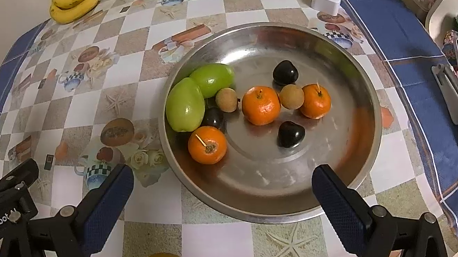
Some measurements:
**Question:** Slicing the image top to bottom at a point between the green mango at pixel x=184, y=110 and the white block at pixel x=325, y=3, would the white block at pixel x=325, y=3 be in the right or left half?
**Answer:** right

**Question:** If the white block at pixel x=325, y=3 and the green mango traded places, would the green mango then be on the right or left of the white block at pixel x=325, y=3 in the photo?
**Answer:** right

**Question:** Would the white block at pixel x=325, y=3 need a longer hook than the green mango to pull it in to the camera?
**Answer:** yes

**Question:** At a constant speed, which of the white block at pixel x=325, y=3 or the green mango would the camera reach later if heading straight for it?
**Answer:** the white block

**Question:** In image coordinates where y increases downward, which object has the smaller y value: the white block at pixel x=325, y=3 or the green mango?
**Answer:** the white block

